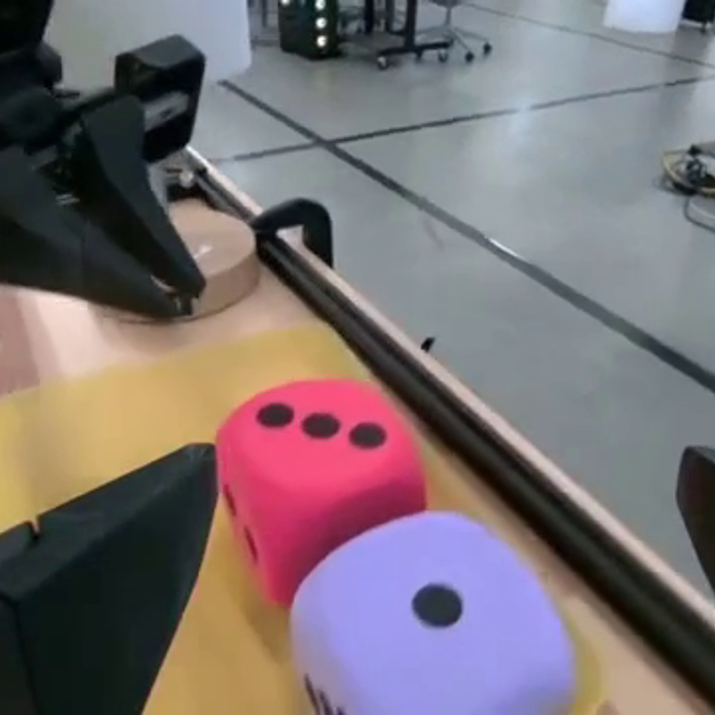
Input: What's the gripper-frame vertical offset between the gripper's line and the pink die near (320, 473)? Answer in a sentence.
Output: On the wrist cam picture, the pink die near (320, 473) is away from where the fingers aim, vertically, by 81mm down.
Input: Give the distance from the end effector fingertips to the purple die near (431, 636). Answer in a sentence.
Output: Right now, the purple die near (431, 636) is 127mm from the gripper tips.
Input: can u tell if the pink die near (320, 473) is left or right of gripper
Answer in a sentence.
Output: With the gripper as reference, the pink die near (320, 473) sits to the left.
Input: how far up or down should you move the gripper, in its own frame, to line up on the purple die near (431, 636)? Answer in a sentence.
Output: For the arm to point straight at the purple die near (431, 636), its up/down shift in the tool frame is 104mm down.
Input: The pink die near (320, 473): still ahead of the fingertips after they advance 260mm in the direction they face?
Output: No
